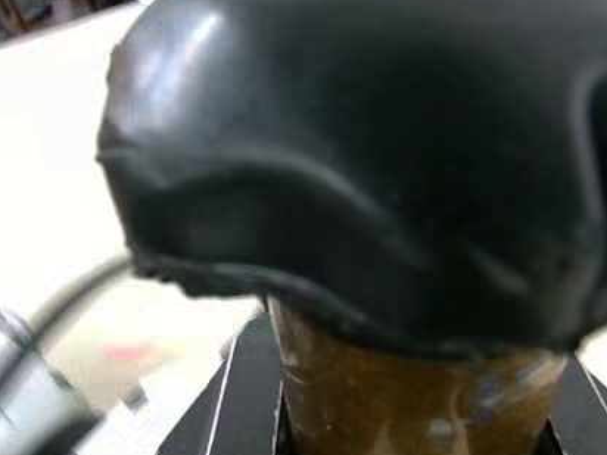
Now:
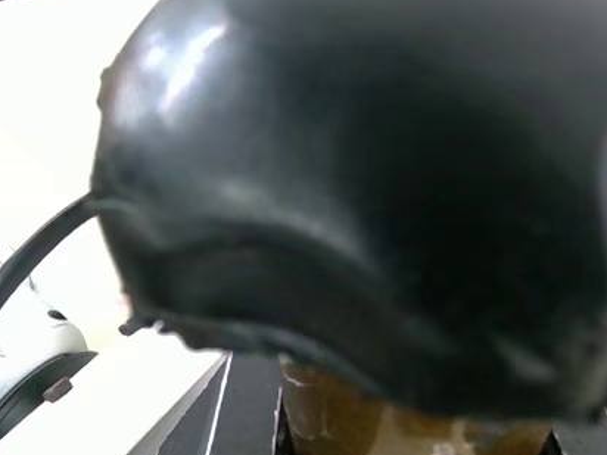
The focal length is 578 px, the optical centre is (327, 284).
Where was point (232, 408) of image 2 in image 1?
on the gripper
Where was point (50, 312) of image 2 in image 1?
[58, 381]
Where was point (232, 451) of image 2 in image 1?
on the gripper
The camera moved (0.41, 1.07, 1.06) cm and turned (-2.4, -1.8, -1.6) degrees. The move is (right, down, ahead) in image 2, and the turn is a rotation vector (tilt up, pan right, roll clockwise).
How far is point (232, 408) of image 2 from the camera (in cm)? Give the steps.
In image 1: it moves with the camera, so can't triangulate
Depth by eye ≈ 6.6 cm
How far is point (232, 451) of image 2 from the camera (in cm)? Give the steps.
In image 1: it moves with the camera, so can't triangulate
Depth by eye ≈ 6.1 cm
